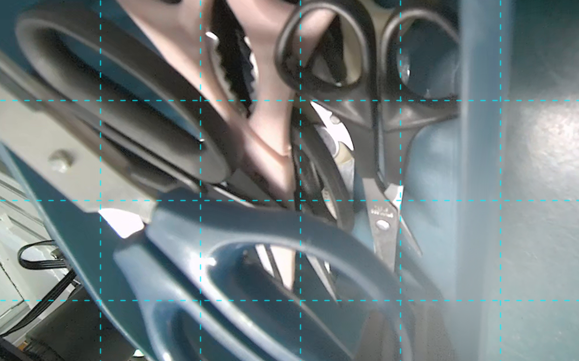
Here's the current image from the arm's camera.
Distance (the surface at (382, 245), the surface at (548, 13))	10 cm
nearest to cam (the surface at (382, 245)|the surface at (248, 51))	The surface at (248, 51)
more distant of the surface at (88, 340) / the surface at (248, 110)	The surface at (88, 340)
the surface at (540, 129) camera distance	11 cm
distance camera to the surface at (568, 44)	9 cm
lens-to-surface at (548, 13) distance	9 cm
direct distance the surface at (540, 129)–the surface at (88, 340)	30 cm
